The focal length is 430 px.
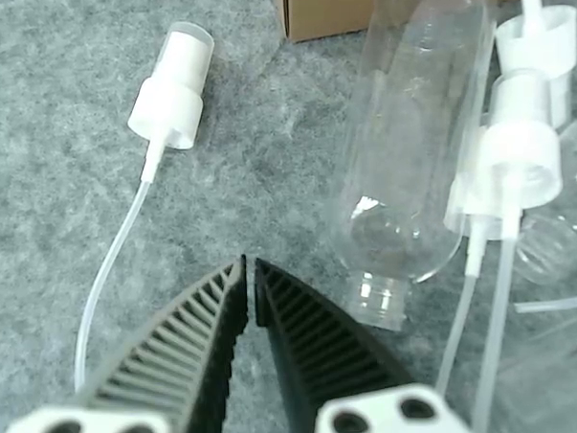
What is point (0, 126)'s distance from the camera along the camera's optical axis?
0.546 ft

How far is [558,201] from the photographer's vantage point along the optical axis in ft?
0.483

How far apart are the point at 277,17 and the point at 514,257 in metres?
0.127

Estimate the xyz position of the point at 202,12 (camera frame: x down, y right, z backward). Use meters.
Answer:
(-0.083, -0.035, -0.178)

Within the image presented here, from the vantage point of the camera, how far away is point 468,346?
0.135 meters

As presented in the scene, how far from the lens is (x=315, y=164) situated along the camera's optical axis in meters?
0.156

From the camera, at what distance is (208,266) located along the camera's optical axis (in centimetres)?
14.6

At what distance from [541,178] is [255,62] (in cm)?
10.9

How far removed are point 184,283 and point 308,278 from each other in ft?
0.137

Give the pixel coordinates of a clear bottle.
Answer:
(417, 133)

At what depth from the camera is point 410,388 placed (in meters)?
0.079

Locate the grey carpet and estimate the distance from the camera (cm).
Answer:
(64,181), 15.8 cm

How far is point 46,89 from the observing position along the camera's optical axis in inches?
6.72

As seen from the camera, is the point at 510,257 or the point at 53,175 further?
the point at 53,175

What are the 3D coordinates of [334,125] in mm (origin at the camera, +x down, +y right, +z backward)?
(-34, 17, -160)

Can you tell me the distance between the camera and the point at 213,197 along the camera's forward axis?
15.4 cm
